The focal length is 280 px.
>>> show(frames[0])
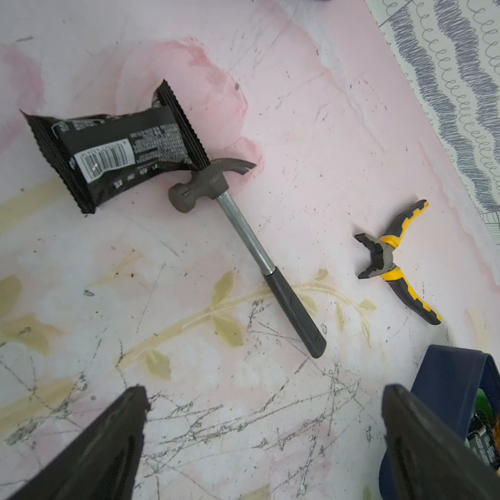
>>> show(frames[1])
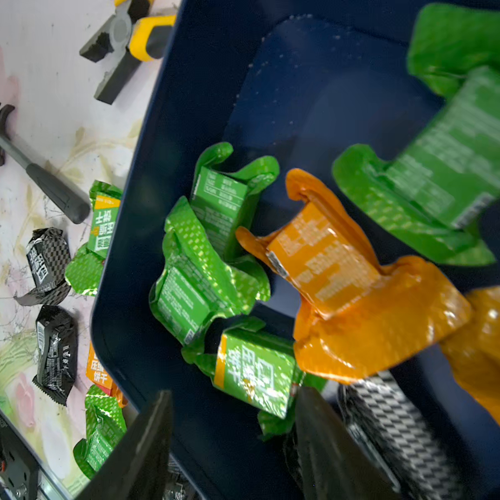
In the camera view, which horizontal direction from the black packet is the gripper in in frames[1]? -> right
